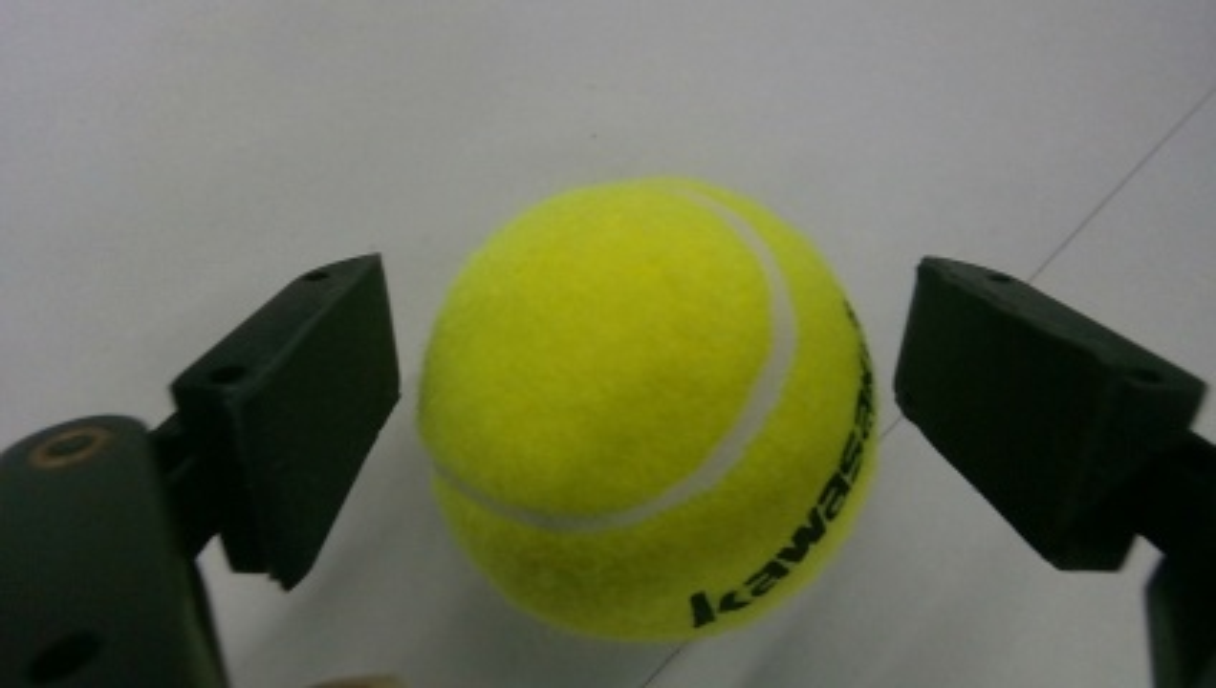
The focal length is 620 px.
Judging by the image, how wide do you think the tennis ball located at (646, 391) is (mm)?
54 millimetres

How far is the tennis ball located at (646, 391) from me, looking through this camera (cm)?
6.3 centimetres

